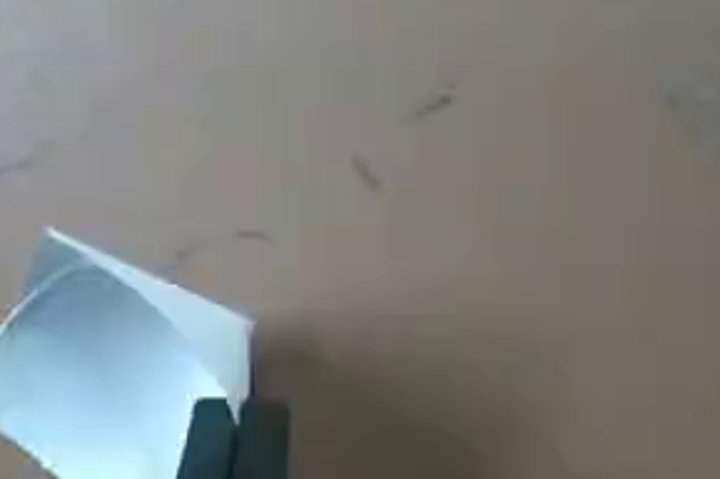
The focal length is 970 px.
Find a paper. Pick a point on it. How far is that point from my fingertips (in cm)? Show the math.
Where the fingertips would meet: pixel (246, 447), depth ≈ 15.6 cm
Paper: pixel (93, 372), depth ≈ 17.7 cm
Ahead = object depth - fingertip depth = 17.7 - 15.6 = 2.1 cm
Right of the fingertips ≈ -2.9 cm
Down from the fingertips ≈ -0.6 cm
Straight-line distance = √(ahead² + right² + down²) = √(2.1² + (-2.9)² + (-0.6)²) = 3.6 cm
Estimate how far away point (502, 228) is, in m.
0.18
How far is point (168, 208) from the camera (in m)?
0.20
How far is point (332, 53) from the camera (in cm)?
19.9
